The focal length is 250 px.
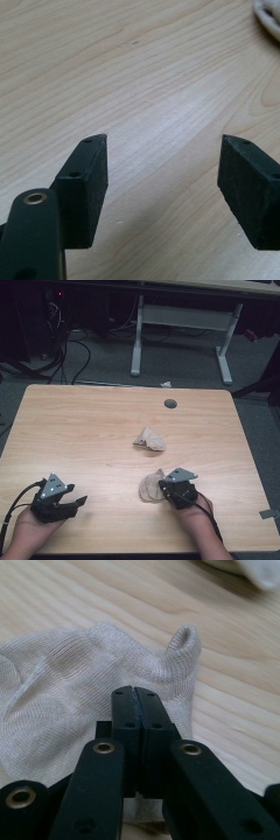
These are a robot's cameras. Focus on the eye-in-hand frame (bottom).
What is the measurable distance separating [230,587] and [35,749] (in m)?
0.158

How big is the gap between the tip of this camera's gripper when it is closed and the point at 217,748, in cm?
4.1

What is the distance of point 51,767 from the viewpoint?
0.085 meters

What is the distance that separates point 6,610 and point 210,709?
4.74 inches

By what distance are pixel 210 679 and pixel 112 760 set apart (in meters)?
0.086

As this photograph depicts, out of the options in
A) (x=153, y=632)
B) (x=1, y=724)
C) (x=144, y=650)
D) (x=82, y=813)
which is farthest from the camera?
(x=153, y=632)

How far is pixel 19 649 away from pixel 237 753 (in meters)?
0.104

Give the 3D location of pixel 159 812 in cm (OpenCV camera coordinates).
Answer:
(0.6, 3.6, 8.1)

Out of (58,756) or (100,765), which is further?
(58,756)

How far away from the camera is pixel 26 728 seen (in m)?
0.084

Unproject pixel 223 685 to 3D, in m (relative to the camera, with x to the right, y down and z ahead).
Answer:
(0.042, -0.007, 0.134)

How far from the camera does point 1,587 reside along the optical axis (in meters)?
0.140

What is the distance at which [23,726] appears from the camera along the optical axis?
0.085 meters

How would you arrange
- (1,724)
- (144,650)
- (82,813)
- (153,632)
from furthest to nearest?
(153,632), (144,650), (1,724), (82,813)

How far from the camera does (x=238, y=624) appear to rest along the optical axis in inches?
6.16

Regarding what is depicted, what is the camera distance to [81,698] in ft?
0.312

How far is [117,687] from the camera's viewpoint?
10.1cm

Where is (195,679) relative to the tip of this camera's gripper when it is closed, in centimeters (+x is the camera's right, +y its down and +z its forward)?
(3.1, -1.7, 1.6)

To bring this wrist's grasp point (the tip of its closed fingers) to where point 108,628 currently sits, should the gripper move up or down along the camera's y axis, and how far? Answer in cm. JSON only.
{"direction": "up", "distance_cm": 3.9}

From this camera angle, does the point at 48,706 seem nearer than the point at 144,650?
Yes

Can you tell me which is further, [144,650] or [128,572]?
[128,572]

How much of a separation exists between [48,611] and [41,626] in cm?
1.1

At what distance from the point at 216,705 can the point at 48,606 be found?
10.5cm

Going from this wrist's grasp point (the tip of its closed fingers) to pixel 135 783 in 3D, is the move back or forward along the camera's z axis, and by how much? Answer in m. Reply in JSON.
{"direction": "back", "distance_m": 0.036}

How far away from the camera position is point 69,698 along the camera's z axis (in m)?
0.094

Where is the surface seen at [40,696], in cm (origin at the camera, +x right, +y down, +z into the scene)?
(-3.8, -0.1, 9.2)

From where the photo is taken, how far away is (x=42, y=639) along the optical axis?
0.329 ft
